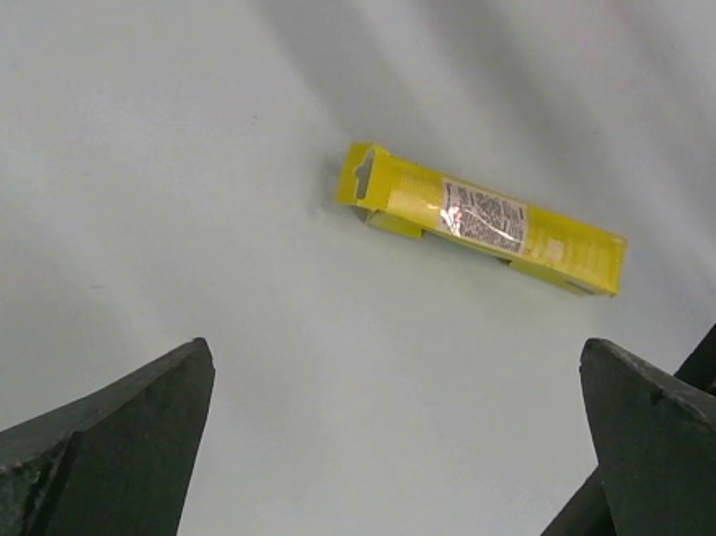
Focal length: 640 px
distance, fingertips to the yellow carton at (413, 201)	19.3 centimetres.
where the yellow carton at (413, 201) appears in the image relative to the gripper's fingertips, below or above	Above.
